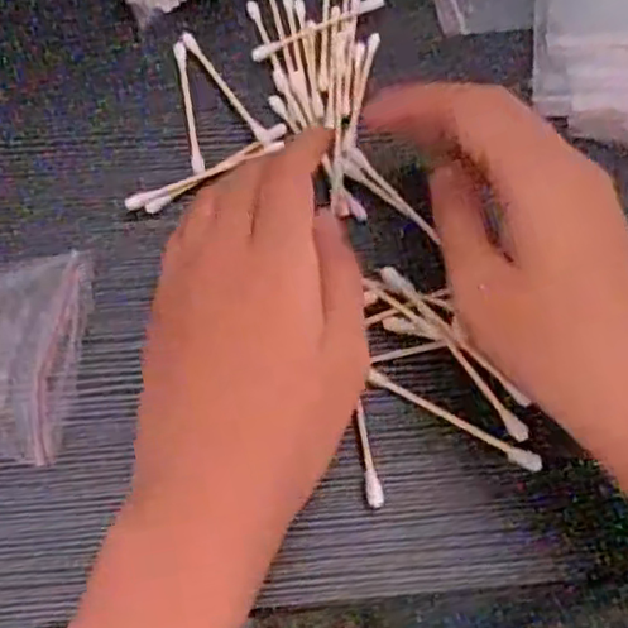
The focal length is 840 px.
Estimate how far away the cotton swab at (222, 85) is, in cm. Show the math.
Edge pixels: (182, 35), (265, 140)
True size ≈ 5.7 cm
Size in pixels = √((265 − 182)² + (140 − 35)²) = 134 px
Depth = focal length × true size ÷ size in pixels = 840 × 5.7 ÷ 134 = 35.7 cm
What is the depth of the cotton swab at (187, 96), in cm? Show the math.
Edge pixels: (180, 35), (196, 174)
True size ≈ 5.9 cm
Size in pixels = √((196 − 180)² + (174 − 35)²) = 140 px
Depth = focal length × true size ÷ size in pixels = 840 × 5.9 ÷ 140 = 35.4 cm
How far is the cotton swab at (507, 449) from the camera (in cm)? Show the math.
Edge pixels: (367, 376), (541, 468)
True size ≈ 6.9 cm
Size in pixels = √((541 − 367)² + (468 − 376)²) = 197 px
Depth = focal length × true size ÷ size in pixels = 840 × 6.9 ÷ 197 = 29.4 cm
